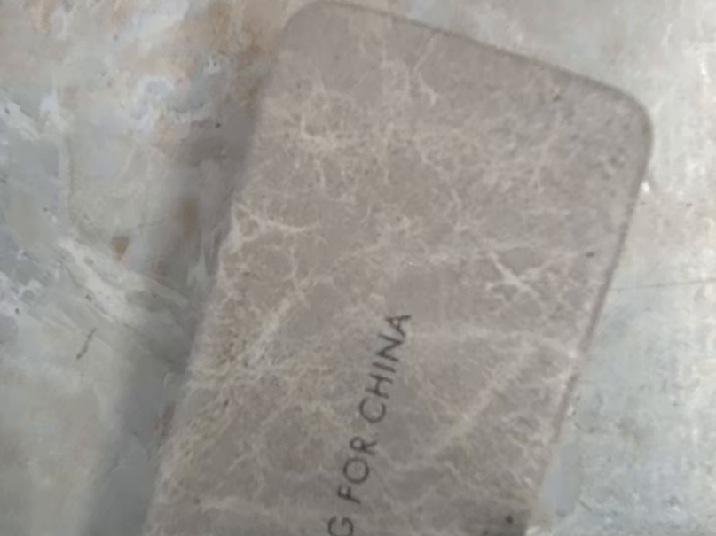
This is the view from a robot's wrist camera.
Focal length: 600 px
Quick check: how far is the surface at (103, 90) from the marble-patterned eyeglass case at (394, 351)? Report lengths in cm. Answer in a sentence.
The distance separating the surface at (103, 90) and the marble-patterned eyeglass case at (394, 351) is roughly 8.6 cm.
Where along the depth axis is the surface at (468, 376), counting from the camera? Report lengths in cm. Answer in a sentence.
Along the camera's viewing axis, the surface at (468, 376) is 10.2 cm out.
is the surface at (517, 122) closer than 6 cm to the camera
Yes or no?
No
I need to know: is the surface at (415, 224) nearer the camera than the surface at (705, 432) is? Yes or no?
Yes
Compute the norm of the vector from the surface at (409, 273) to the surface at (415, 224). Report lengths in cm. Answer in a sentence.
The surface at (409, 273) and the surface at (415, 224) sit about 0.8 cm from each other.
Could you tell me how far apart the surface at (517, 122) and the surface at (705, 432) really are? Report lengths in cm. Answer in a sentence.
The surface at (705, 432) lies at a distance from the surface at (517, 122) of about 8.8 cm.
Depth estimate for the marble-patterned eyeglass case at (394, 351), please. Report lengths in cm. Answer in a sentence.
The range from the camera to the marble-patterned eyeglass case at (394, 351) is 10.2 cm.
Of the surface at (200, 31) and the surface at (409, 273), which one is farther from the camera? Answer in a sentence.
In this photo, of the surface at (409, 273) and the surface at (200, 31), the more distant one is the surface at (200, 31).
